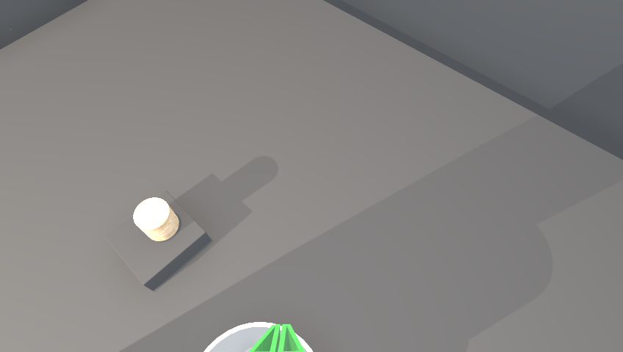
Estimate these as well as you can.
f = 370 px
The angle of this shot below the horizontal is 61 degrees.
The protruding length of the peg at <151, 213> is 31 millimetres.
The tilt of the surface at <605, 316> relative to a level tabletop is 0 degrees.
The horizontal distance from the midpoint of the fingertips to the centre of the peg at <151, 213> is 187 millimetres.
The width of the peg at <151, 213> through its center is 33 millimetres.
